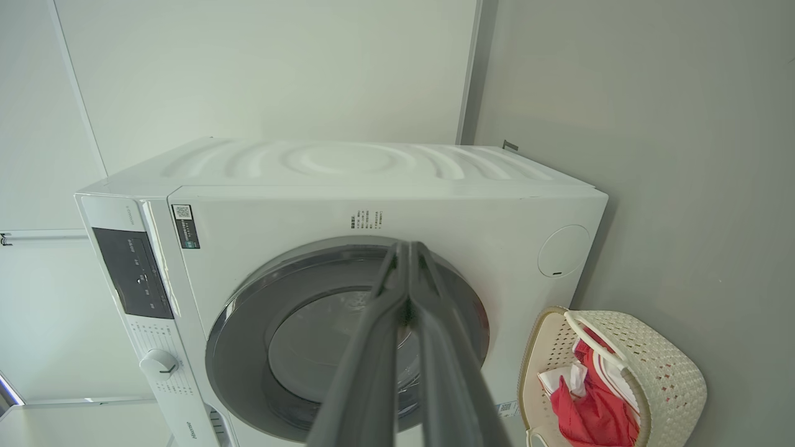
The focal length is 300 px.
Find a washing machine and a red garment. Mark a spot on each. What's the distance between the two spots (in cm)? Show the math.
Washing machine: at (244, 228), depth ≈ 40.9 cm
Red garment: at (597, 423), depth ≈ 43.6 cm
Gap across the image ≈ 57.8 cm
Depth gap = 43.6 - 40.9 = 2.7 cm
Straight-line distance = sqrt(gap across the image^2 + depth gap^2) = sqrt(57.8^2 + 2.7^2) = 57.9 cm
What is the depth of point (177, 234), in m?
0.395
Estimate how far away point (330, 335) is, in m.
0.539
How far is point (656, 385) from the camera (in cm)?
35.2
